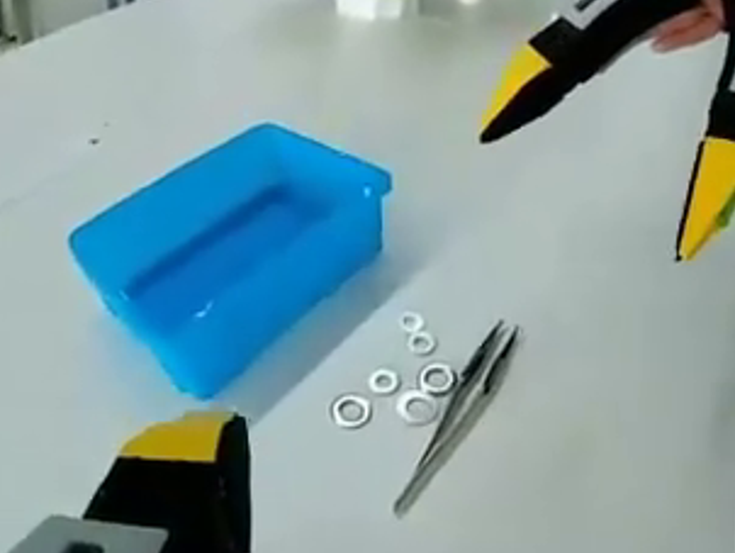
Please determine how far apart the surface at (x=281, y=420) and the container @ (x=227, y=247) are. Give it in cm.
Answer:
13.4 cm
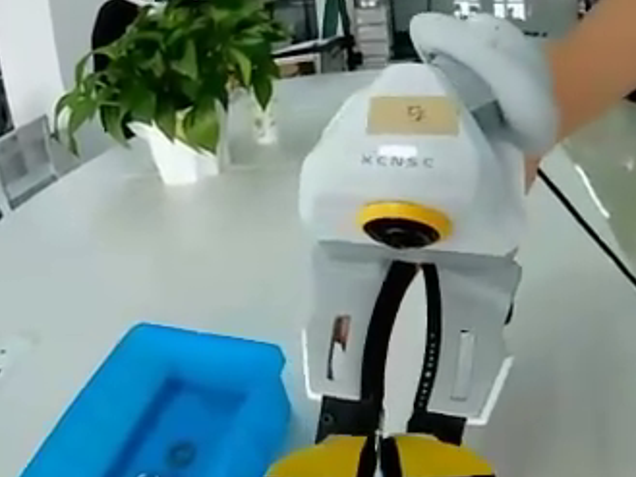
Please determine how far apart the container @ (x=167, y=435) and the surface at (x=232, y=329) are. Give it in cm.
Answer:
11.1 cm
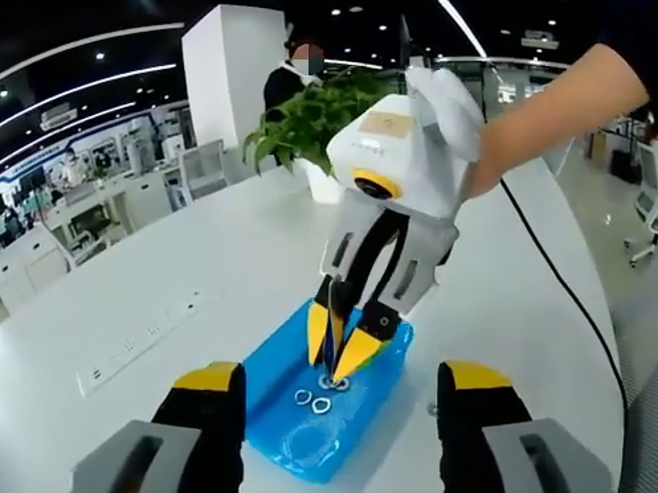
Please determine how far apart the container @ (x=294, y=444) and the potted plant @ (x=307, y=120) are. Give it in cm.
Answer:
58.1 cm
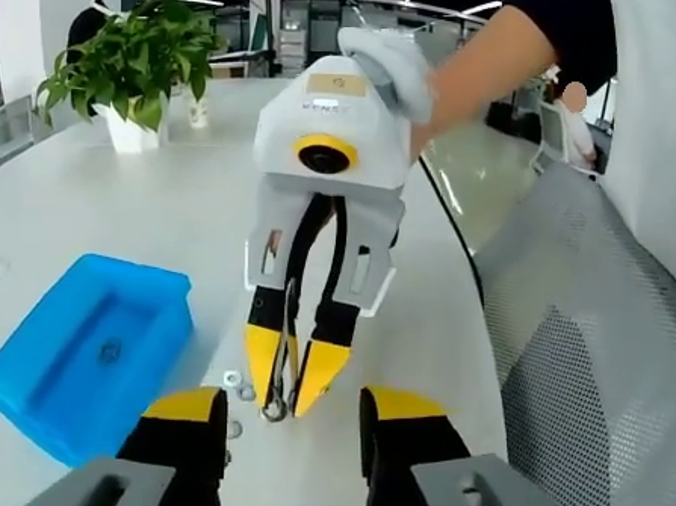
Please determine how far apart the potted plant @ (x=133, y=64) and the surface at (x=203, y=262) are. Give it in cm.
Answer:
37.1 cm
